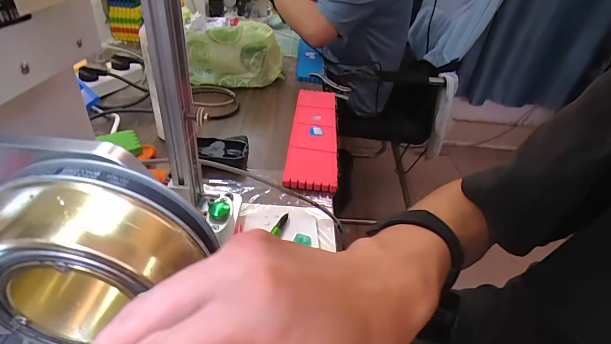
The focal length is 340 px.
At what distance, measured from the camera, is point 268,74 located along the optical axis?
2.590 ft

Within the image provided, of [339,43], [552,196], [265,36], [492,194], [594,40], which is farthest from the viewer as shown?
[594,40]

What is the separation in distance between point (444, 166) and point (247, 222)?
62.44 inches

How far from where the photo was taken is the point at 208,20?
748mm

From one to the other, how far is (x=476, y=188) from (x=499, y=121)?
1655mm

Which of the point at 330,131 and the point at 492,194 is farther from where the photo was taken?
the point at 330,131

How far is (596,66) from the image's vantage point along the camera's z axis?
1.413 metres

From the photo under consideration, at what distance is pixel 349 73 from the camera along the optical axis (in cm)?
100.8

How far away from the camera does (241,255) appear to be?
133mm

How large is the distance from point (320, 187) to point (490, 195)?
0.250 m

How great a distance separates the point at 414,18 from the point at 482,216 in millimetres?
960

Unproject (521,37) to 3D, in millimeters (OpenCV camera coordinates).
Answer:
(881, -548, 1381)

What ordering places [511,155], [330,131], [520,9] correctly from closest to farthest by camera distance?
[330,131] < [520,9] < [511,155]

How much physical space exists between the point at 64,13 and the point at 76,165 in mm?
189

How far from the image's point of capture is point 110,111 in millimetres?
612

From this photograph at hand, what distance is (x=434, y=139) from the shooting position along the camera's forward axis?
1.171 meters

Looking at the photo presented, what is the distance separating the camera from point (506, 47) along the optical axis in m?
1.402

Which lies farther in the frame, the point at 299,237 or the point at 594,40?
the point at 594,40

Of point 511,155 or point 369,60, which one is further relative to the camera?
point 511,155

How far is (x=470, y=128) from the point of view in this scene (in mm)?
1707

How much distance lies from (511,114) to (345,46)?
3.802 feet

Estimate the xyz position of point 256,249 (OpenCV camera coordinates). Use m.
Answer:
(-0.019, 0.031, 0.133)

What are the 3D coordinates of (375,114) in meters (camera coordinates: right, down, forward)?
(0.241, -0.195, 1.156)
